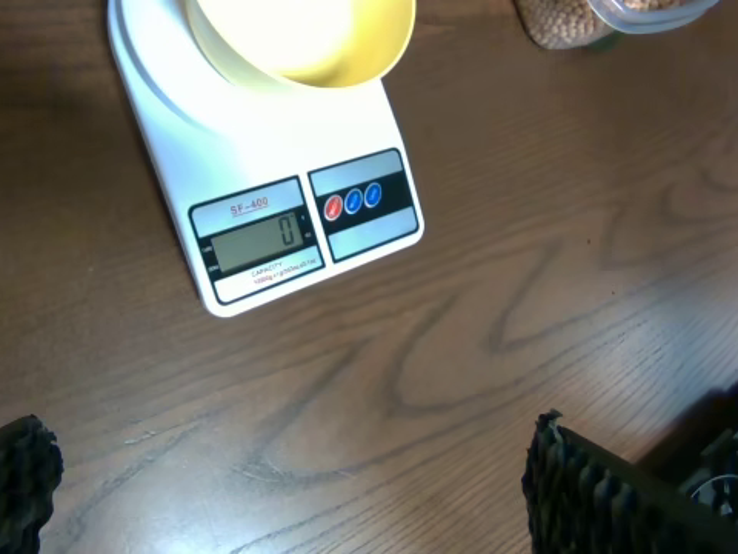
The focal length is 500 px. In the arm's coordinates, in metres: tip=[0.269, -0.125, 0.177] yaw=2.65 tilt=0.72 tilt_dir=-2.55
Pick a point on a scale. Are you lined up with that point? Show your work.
Scale: at (280, 162)
Spot straight below the gripper: (159, 391)
Error right in the picture ≈ 0.055 m
Error up in the picture ≈ 0.127 m
Picture right, in the arm's axes = (cos(yaw), sin(yaw)) = (cos(2.65), sin(2.65)) = (-0.882, 0.472)
Picture up, in the arm's axes = (-sin(yaw), cos(yaw)) = (-0.472, -0.882)
Move = error right × picture right + error up × picture up = 0.055 × (-0.882, 0.472) + 0.127 × (-0.472, -0.882) = (-0.108, -0.086) m
New position = tip + move = (0.269, -0.125) + (-0.108, -0.086) = (0.161, -0.211) m
Distance to move = √((-0.108)² + (-0.086)²) = 0.138 m
Lined up (within 0.02 m)? 0.138 ≥ 0.02, so no
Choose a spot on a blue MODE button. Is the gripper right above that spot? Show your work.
Blue MODE button: at (372, 193)
Spot straight below the gripper: (159, 391)
Error right in the picture ≈ 0.117 m
Error up in the picture ≈ 0.120 m
Picture right, in the arm's axes = (cos(yaw), sin(yaw)) = (cos(2.65), sin(2.65)) = (-0.882, 0.472)
Picture up, in the arm's axes = (-sin(yaw), cos(yaw)) = (-0.472, -0.882)
Move = error right × picture right + error up × picture up = 0.117 × (-0.882, 0.472) + 0.120 × (-0.472, -0.882) = (-0.160, -0.051) m
New position = tip + move = (0.269, -0.125) + (-0.160, -0.051) = (0.109, -0.176) m
Distance to move = √((-0.160)² + (-0.051)²) = 0.168 m
Lined up (within 0.02 m)? 0.168 ≥ 0.02, so no
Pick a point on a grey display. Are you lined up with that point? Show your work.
Grey display: at (269, 237)
Spot straight below the gripper: (159, 391)
Error right in the picture ≈ 0.052 m
Error up in the picture ≈ 0.085 m
Picture right, in the arm's axes = (cos(yaw), sin(yaw)) = (cos(2.65), sin(2.65)) = (-0.882, 0.472)
Picture up, in the arm's axes = (-sin(yaw), cos(yaw)) = (-0.472, -0.882)
Move = error right × picture right + error up × picture up = 0.052 × (-0.882, 0.472) + 0.085 × (-0.472, -0.882) = (-0.086, -0.050) m
New position = tip + move = (0.269, -0.125) + (-0.086, -0.050) = (0.183, -0.175) m
Distance to move = √((-0.086)² + (-0.050)²) = 0.099 m
Lined up (within 0.02 m)? 0.099 ≥ 0.02, so no
